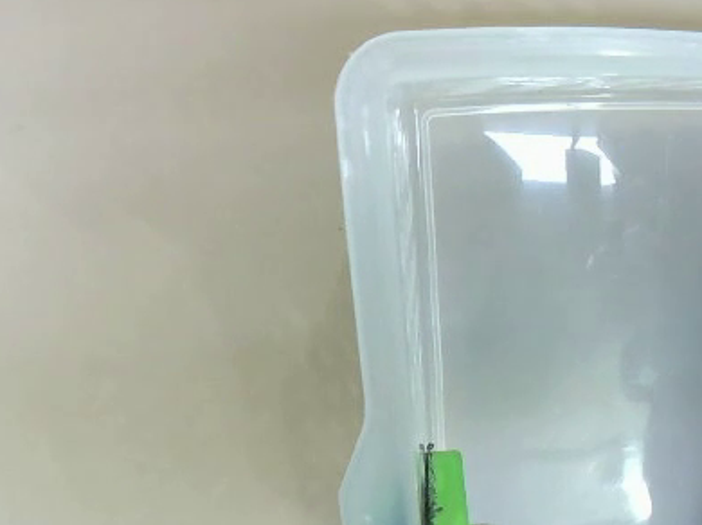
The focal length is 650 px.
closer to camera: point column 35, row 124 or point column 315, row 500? Closer: point column 35, row 124
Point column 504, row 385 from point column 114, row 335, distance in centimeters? approx 11.7 cm
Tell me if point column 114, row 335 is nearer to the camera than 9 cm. No
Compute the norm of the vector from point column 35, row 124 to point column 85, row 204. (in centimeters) Around 2.8 cm, point to point.
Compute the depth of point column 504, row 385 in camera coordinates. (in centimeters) It's 16.8 cm away.
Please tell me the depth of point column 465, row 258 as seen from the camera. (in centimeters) Around 16.0 cm.
